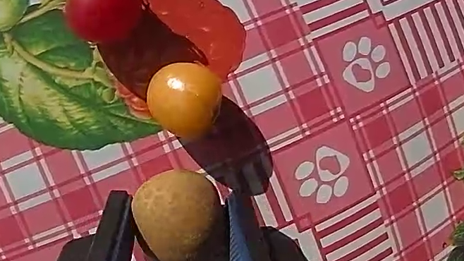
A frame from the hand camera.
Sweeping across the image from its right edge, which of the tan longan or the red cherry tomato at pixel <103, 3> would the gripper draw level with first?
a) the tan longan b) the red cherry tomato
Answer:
a
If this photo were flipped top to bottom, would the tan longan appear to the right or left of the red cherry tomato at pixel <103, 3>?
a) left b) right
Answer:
b
